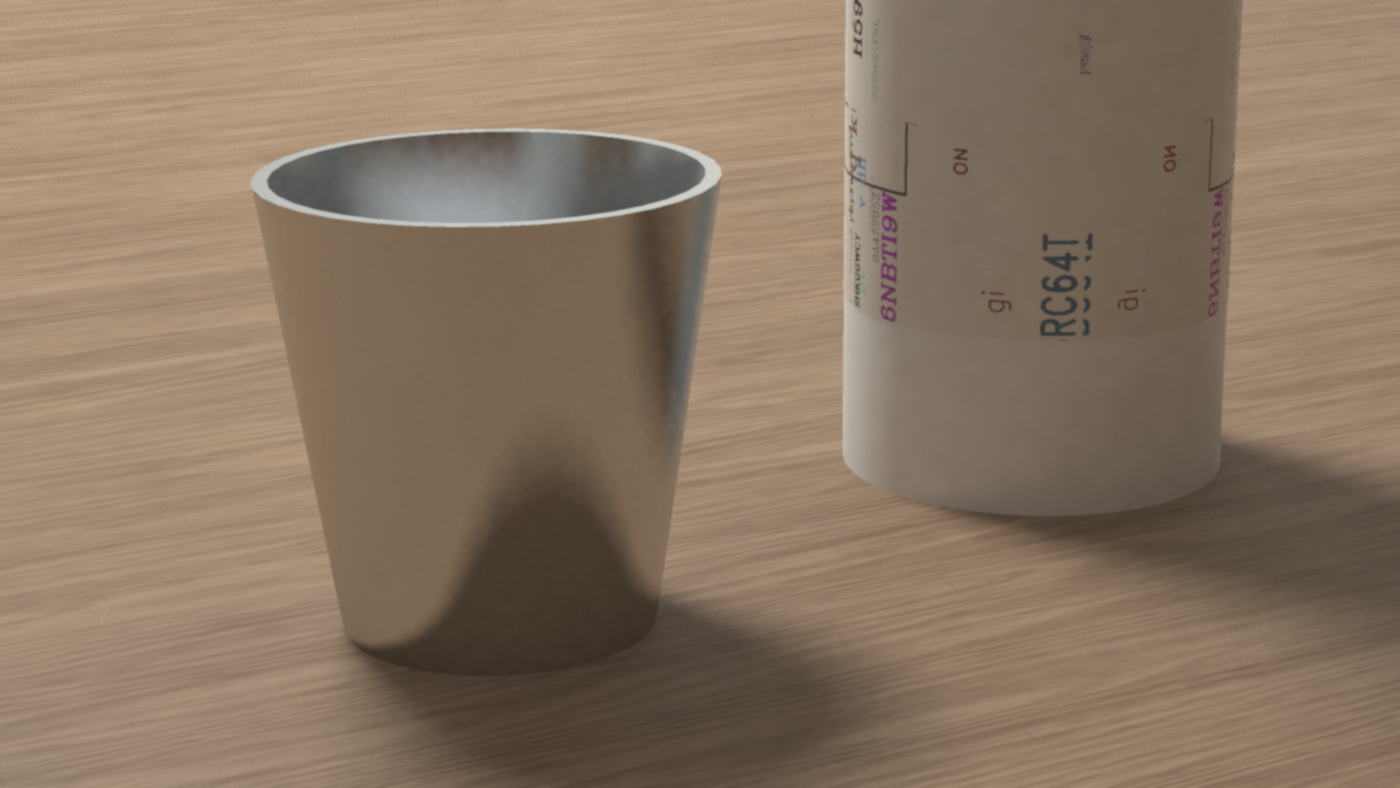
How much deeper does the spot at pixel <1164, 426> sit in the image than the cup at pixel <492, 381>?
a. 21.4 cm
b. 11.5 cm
b. 11.5 cm
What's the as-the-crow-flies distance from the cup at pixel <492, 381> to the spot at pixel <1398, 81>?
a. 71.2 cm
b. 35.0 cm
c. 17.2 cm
a. 71.2 cm
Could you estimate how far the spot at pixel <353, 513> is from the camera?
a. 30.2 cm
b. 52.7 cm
b. 52.7 cm
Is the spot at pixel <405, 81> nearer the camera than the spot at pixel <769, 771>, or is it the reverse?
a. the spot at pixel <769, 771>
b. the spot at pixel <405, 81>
a. the spot at pixel <769, 771>
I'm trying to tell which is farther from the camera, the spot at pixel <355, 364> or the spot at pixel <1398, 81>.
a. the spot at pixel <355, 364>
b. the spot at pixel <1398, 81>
b. the spot at pixel <1398, 81>
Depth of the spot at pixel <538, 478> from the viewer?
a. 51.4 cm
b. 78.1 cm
a. 51.4 cm
